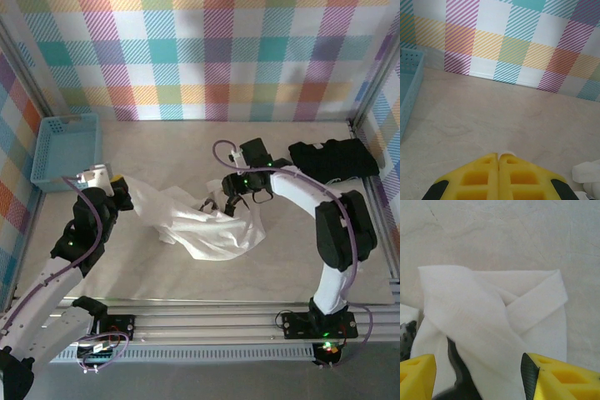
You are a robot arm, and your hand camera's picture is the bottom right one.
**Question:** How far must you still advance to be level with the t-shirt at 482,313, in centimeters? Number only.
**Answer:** 3.0

